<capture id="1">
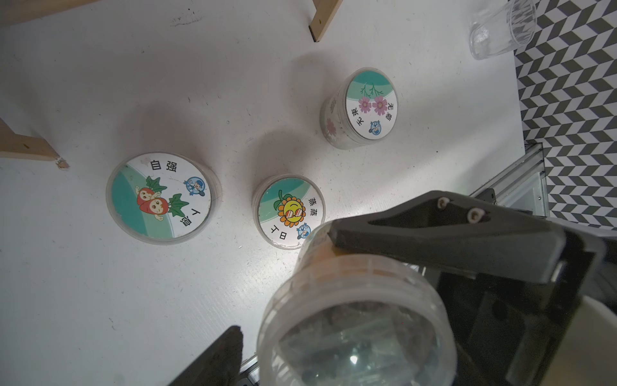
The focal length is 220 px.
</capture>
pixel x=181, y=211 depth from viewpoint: 0.208 meters
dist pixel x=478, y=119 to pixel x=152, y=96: 0.573 meters
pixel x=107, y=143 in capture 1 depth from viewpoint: 0.244 meters
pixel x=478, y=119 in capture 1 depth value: 0.466 meters
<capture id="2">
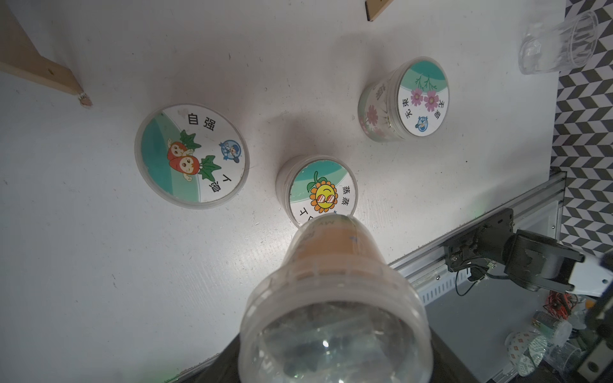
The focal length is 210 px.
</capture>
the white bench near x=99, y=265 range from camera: 0.243 meters
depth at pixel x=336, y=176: 0.236 meters
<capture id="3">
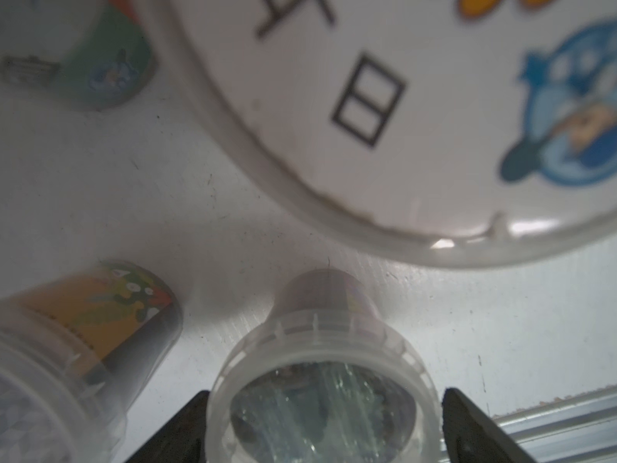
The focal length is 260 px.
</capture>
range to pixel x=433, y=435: 0.069 meters
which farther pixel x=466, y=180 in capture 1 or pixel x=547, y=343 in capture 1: pixel x=466, y=180 in capture 1
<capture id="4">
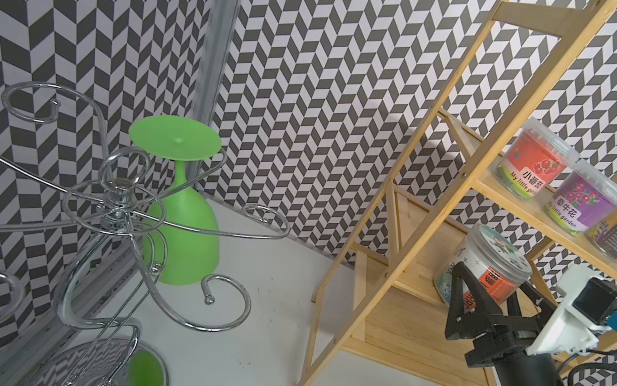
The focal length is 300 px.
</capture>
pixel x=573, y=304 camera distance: 0.221 meters
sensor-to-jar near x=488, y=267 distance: 0.307 meters
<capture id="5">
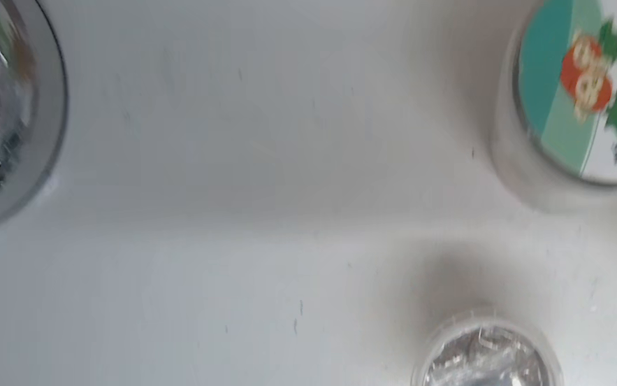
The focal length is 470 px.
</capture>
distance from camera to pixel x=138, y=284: 0.298 meters
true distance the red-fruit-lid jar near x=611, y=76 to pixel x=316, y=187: 0.162 meters
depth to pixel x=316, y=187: 0.277 meters
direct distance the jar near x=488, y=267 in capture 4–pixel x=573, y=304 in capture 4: 0.092 meters
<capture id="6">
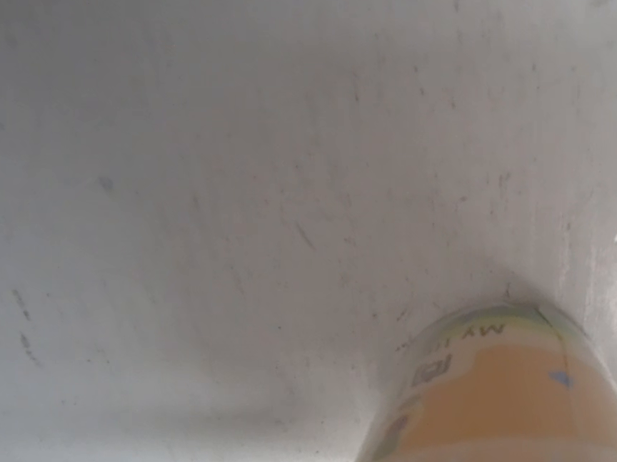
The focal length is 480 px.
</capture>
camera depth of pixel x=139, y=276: 0.118 meters
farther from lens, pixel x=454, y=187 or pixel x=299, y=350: pixel x=299, y=350
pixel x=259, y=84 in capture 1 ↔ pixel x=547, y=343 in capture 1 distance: 0.347 meters
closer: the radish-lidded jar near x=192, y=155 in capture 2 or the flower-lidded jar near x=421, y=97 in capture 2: the radish-lidded jar
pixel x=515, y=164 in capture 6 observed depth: 0.087 meters
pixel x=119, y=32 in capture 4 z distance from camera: 0.434 meters
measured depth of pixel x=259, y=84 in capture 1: 0.296 meters
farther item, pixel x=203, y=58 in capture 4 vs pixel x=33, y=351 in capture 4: pixel x=203, y=58 in capture 4
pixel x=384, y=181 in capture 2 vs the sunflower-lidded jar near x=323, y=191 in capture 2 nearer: the sunflower-lidded jar near x=323, y=191 in capture 2
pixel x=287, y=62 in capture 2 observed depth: 0.267 meters
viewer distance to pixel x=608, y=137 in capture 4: 0.533 meters
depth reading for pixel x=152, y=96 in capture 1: 0.254 meters
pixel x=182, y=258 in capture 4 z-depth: 0.379 meters
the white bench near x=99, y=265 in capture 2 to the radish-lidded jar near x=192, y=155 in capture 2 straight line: 0.188 meters
